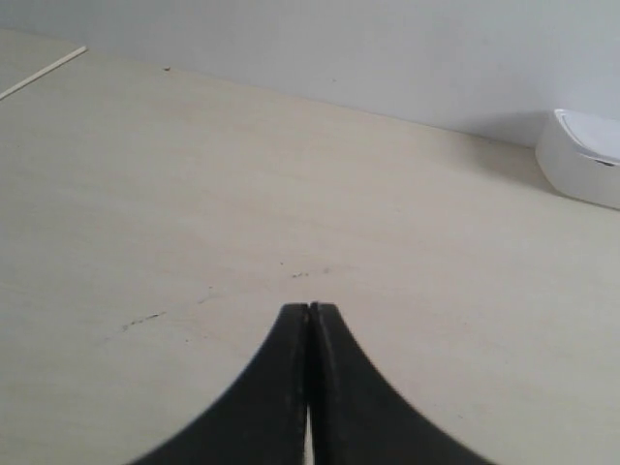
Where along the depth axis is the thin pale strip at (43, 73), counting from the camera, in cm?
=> 56.6 cm
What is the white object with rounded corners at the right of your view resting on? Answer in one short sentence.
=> It is resting on the pale tabletop, near its far edge.
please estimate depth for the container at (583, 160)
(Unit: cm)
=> 53.4 cm
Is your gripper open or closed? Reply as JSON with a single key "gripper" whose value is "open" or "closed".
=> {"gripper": "closed"}
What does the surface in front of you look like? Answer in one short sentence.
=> It is a flat, pale beige surface with a few dark marks on it.
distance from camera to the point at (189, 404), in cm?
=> 27.6 cm
